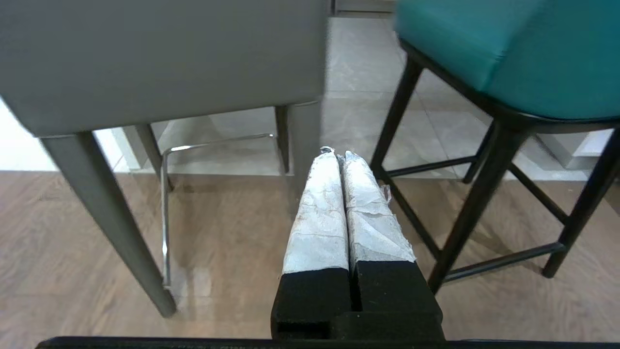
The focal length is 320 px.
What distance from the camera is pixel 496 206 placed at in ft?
3.271

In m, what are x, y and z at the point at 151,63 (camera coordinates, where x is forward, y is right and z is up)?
(0.351, -0.179, 0.130)

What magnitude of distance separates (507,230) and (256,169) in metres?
0.821

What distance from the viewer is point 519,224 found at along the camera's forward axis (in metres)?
0.948

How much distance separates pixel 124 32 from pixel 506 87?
0.455 m

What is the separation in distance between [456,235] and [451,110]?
0.985 m

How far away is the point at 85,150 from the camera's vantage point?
16.45 inches

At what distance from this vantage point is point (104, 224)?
0.501m

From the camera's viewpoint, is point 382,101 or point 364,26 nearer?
point 382,101

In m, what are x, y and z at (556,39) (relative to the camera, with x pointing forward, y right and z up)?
(0.334, 0.267, 0.151)

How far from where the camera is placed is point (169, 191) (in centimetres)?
100.6

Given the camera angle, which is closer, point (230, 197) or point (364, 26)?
point (230, 197)

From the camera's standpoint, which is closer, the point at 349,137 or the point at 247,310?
the point at 247,310

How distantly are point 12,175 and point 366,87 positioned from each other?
1.441 metres

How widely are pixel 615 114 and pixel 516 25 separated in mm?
170

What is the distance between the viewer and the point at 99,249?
86.2cm

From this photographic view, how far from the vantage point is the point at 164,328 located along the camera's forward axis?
720 mm

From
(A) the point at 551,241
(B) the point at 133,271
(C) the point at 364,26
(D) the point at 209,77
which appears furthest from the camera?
(C) the point at 364,26

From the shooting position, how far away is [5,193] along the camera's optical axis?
0.999m

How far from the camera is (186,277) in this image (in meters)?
0.809

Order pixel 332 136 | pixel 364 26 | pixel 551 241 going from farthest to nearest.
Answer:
pixel 364 26 → pixel 332 136 → pixel 551 241

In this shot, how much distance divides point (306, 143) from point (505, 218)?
0.790 m

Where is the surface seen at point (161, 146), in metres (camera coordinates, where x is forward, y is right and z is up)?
(1.194, -0.568, 0.123)
